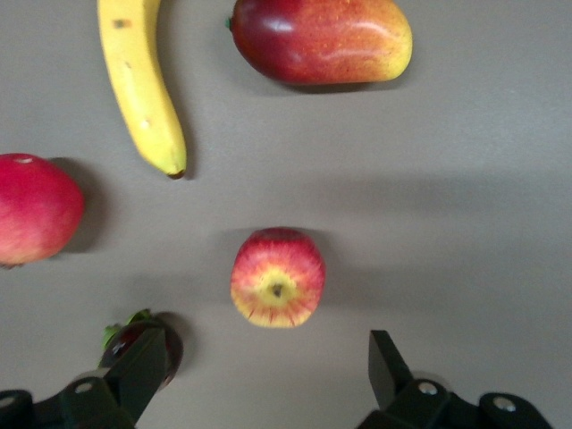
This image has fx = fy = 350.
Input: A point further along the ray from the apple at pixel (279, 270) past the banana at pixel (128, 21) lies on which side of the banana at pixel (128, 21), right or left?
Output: Left
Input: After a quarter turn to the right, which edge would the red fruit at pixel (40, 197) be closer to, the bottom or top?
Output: Top
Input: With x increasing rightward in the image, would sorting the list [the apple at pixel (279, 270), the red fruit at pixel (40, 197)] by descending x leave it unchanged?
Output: Yes
